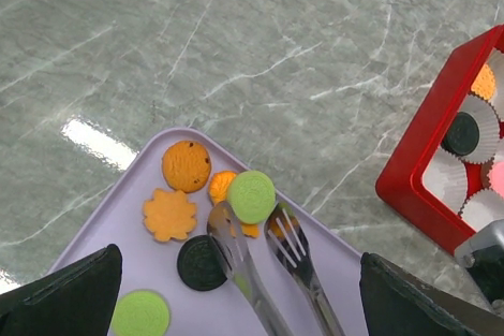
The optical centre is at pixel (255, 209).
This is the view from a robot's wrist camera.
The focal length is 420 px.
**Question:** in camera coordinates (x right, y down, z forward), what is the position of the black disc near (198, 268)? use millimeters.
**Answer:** (-46, 48, 342)

